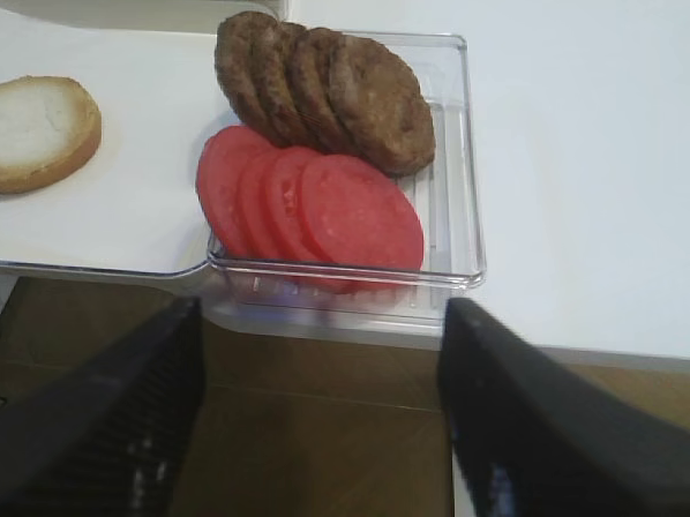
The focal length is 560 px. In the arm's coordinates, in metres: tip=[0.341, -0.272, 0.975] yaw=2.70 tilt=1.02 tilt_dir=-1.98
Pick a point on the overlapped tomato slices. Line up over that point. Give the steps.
Overlapped tomato slices: at (312, 208)
Going straight down, the gripper lands at: (338, 496)
Gap right in the picture ≈ -0.011 m
Gap up in the picture ≈ 0.123 m
Picture right, in the arm's axes = (cos(yaw), sin(yaw)) = (cos(2.70), sin(2.70)) = (-0.904, 0.427)
Picture up, in the arm's axes = (-sin(yaw), cos(yaw)) = (-0.427, -0.904)
Move = gap right × picture right + gap up × picture up = -0.011 × (-0.904, 0.427) + 0.123 × (-0.427, -0.904) = (-0.043, -0.116) m
Target = tip + move = (0.341, -0.272) + (-0.043, -0.116) = (0.298, -0.388) m
Distance to move = √((-0.043)² + (-0.116)²) = 0.124 m
Lined up already (within 0.02 m)? 0.124 ≥ 0.02, so no
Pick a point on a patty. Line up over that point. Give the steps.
Patty: at (322, 97)
Going straight down, the gripper lands at: (338, 496)
Gap right in the picture ≈ -0.005 m
Gap up in the picture ≈ 0.197 m
Picture right, in the arm's axes = (cos(yaw), sin(yaw)) = (cos(2.70), sin(2.70)) = (-0.904, 0.427)
Picture up, in the arm's axes = (-sin(yaw), cos(yaw)) = (-0.427, -0.904)
Move = gap right × picture right + gap up × picture up = -0.005 × (-0.904, 0.427) + 0.197 × (-0.427, -0.904) = (-0.080, -0.180) m
Target = tip + move = (0.341, -0.272) + (-0.080, -0.180) = (0.261, -0.452) m
Distance to move = √((-0.080)² + (-0.180)²) = 0.197 m
Lined up already (within 0.02 m)? 0.197 ≥ 0.02, so no
